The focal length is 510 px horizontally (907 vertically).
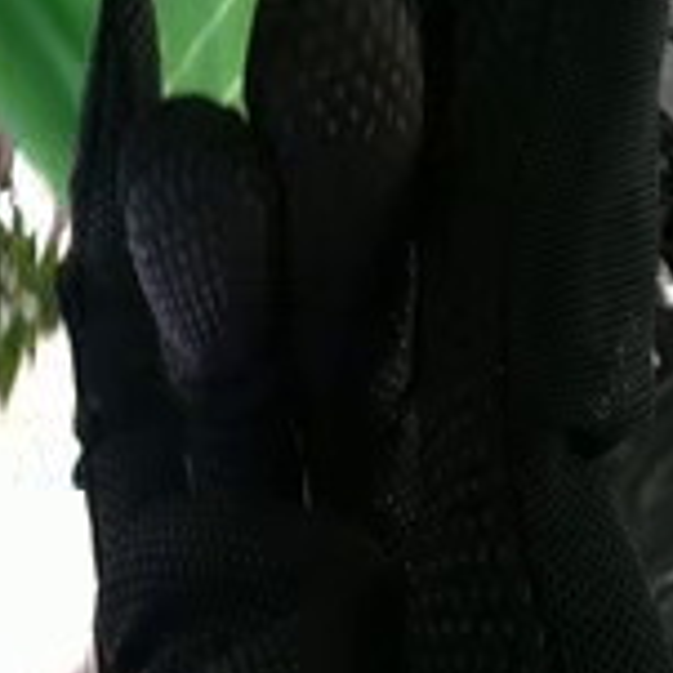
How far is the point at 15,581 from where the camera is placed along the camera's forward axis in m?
2.56

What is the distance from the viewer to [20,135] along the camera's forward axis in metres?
1.31

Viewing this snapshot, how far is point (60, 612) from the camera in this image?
2691mm

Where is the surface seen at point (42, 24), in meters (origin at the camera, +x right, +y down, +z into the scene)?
(-0.784, -0.466, 1.257)

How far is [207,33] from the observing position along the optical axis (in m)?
1.15

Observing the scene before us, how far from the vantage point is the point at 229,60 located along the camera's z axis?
1177 millimetres

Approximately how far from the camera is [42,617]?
2.66m

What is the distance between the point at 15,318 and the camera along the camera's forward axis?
2.51m

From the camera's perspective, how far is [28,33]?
4.109 ft

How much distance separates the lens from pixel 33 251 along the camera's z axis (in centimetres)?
247.7
